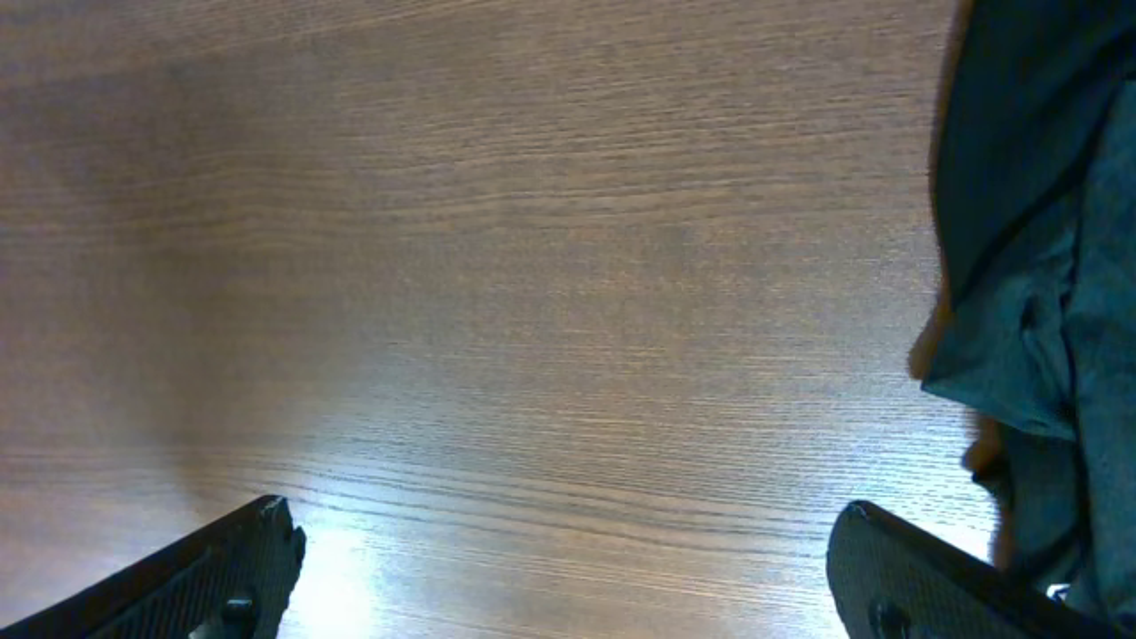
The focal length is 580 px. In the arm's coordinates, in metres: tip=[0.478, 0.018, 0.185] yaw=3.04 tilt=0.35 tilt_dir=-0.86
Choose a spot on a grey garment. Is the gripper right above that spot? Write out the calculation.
Grey garment: at (1035, 357)
Spot straight below the gripper: (666, 316)
Gap right in the image ≈ 0.143 m
Gap up in the image ≈ -0.003 m
Image right, in the arm's axes = (cos(yaw), sin(yaw)) = (cos(3.04), sin(3.04)) = (-0.995, 0.101)
Image up, in the arm's axes = (-sin(yaw), cos(yaw)) = (-0.101, -0.995)
Move = gap right × image right + gap up × image up = 0.143 × (-0.995, 0.101) + (-0.003) × (-0.101, -0.995) = (-0.142, 0.017) m
Target = tip + move = (0.478, 0.018) + (-0.142, 0.017) = (0.336, 0.035) m
Distance to move = √((-0.142)² + 0.017²) = 0.143 m
Lined up (within 0.02 m)? 0.143 ≥ 0.02, so no
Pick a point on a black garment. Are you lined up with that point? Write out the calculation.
Black garment: at (1035, 180)
Spot straight below the gripper: (666, 316)
Gap right in the image ≈ 0.139 m
Gap up in the image ≈ 0.064 m
Image right, in the arm's axes = (cos(yaw), sin(yaw)) = (cos(3.04), sin(3.04)) = (-0.995, 0.101)
Image up, in the arm's axes = (-sin(yaw), cos(yaw)) = (-0.101, -0.995)
Move = gap right × image right + gap up × image up = 0.139 × (-0.995, 0.101) + 0.064 × (-0.101, -0.995) = (-0.145, -0.050) m
Target = tip + move = (0.478, 0.018) + (-0.145, -0.050) = (0.333, -0.032) m
Distance to move = √((-0.145)² + (-0.050)²) = 0.153 m
Lined up (within 0.02 m)? 0.153 ≥ 0.02, so no
